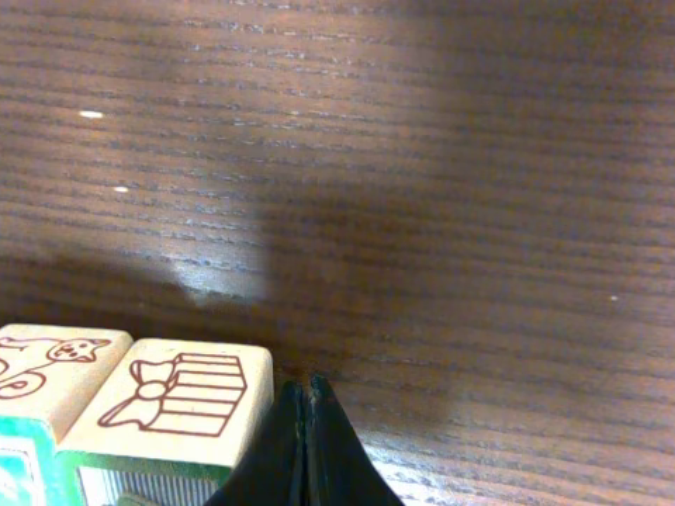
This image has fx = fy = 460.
The vector from the spot at pixel (x=352, y=210) to the cat-picture block at (x=24, y=367) has a length of 0.071 m.
From the lens, the gift-picture block at (x=177, y=401) is about 0.079 m away.
The estimated depth of the cat-picture block at (x=24, y=367) from the camera is 0.081 m.
The spot at pixel (x=460, y=160) appears at a camera distance of 0.095 m.
Taking depth into account, the spot at pixel (x=605, y=86) and the gift-picture block at (x=177, y=401) are 0.101 m apart.
